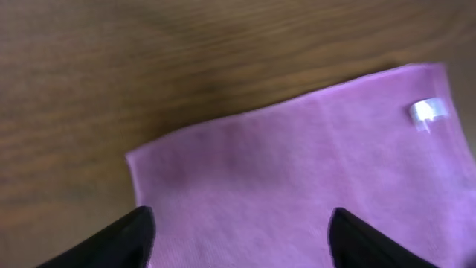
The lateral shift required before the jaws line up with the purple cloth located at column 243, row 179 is 0.4 cm to the right.
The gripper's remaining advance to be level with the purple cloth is 8.9 cm.
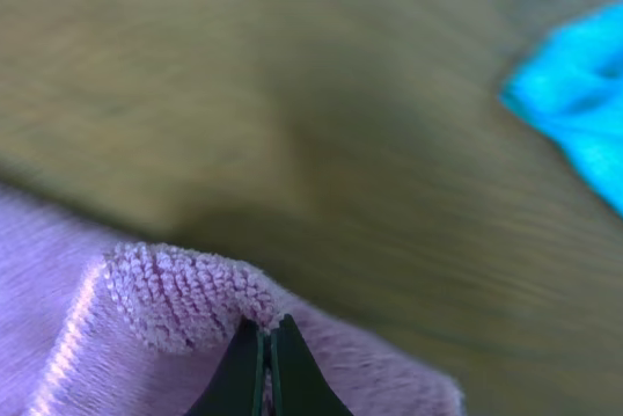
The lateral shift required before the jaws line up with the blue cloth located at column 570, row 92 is 17.9 cm to the right.
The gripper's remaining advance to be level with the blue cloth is 15.5 cm.
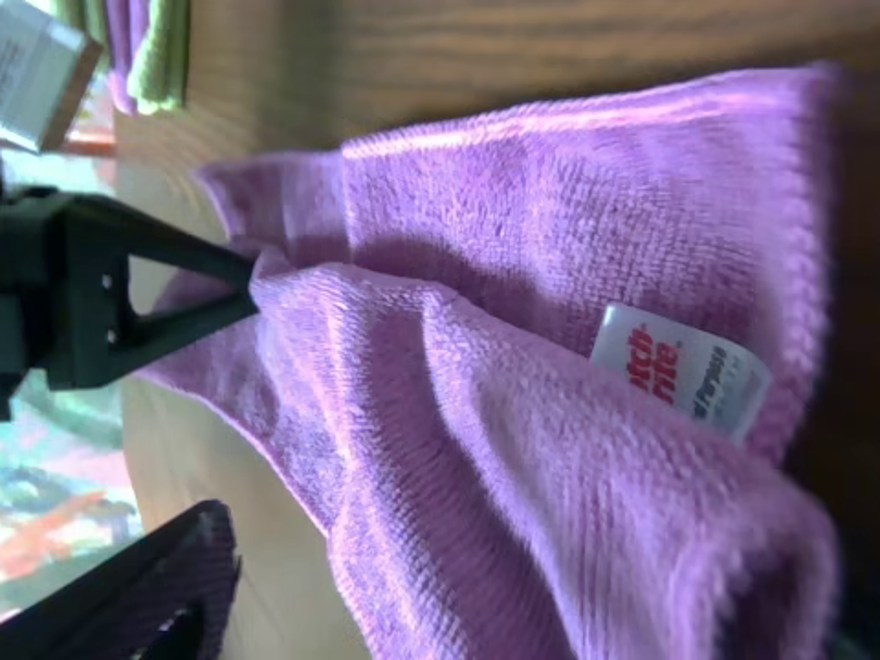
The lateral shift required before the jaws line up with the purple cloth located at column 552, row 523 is 1.6 cm to the right.
